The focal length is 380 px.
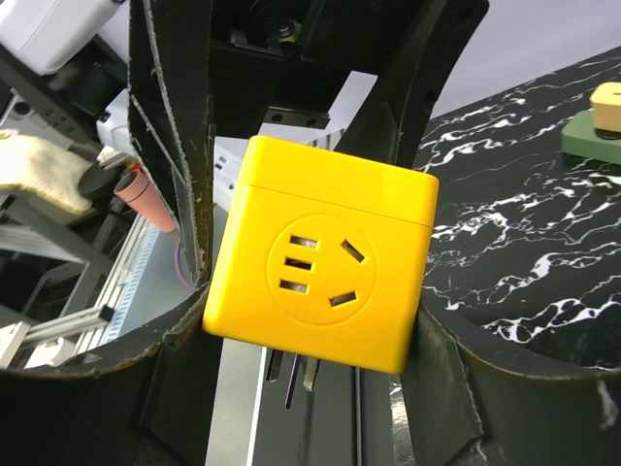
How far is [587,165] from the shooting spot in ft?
1.43

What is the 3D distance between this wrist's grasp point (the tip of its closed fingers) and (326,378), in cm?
32.2

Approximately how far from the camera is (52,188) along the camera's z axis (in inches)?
70.39

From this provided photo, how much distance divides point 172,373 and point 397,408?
34.7cm

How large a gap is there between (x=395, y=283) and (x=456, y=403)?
0.112 feet

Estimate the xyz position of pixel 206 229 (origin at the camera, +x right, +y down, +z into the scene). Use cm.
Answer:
(-3.8, -0.3, 13.4)

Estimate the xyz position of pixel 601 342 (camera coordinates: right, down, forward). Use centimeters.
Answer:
(25.2, 9.2, 33.0)

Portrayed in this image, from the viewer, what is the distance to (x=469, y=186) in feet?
1.65

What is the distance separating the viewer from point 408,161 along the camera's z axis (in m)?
0.16

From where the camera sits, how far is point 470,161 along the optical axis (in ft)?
1.73

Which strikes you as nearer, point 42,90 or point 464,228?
point 42,90

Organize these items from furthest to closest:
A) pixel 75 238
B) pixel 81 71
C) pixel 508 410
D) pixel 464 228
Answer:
pixel 75 238 > pixel 464 228 > pixel 81 71 > pixel 508 410

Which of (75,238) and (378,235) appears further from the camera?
(75,238)

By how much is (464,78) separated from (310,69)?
0.55 meters

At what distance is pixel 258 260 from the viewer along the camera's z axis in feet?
0.34

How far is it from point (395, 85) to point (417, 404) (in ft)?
0.39

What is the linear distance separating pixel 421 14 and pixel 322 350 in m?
0.13

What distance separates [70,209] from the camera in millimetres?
1813

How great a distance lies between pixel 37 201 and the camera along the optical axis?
6.681 feet

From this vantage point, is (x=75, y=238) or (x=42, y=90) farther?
(x=75, y=238)

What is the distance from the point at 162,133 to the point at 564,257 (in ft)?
1.32

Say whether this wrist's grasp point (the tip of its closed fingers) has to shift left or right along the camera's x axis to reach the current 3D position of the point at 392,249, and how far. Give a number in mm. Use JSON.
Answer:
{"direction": "right", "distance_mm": 23}

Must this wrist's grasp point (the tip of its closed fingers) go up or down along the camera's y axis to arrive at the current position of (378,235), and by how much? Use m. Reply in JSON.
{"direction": "up", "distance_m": 0.020}

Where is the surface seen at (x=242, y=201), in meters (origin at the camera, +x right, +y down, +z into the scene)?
(-0.020, -0.010, 0.104)

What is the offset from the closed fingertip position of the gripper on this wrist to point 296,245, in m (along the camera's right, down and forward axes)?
(-0.003, -0.017, -0.046)

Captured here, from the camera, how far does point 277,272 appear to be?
0.334 ft

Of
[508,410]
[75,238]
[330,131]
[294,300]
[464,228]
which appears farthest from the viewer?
[75,238]
